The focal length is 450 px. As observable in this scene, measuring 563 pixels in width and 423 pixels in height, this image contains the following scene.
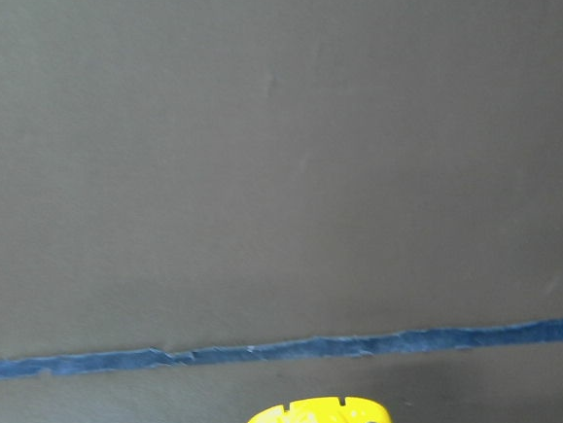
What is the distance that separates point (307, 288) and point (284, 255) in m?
0.017

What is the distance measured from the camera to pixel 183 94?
0.175 meters

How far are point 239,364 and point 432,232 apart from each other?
0.098 metres

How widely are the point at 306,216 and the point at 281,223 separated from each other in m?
0.011

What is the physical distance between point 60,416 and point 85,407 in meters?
0.013

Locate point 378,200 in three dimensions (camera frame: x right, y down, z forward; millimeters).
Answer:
(38, -4, 176)

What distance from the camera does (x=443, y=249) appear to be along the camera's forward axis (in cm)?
17.7

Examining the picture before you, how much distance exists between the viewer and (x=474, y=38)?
161 millimetres

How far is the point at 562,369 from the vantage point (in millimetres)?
181

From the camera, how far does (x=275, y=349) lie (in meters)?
0.192

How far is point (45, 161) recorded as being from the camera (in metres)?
0.185

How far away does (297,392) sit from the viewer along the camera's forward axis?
0.640ft

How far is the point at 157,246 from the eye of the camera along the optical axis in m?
0.188

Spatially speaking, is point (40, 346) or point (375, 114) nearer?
point (375, 114)

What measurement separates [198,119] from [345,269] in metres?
0.083

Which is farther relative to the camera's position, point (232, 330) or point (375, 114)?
point (232, 330)

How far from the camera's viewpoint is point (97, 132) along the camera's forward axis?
181mm

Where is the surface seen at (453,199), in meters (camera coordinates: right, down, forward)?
(0.066, -0.004, 0.173)

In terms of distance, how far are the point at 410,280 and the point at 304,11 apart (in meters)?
0.110

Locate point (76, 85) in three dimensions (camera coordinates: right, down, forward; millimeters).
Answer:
(-80, -49, 178)
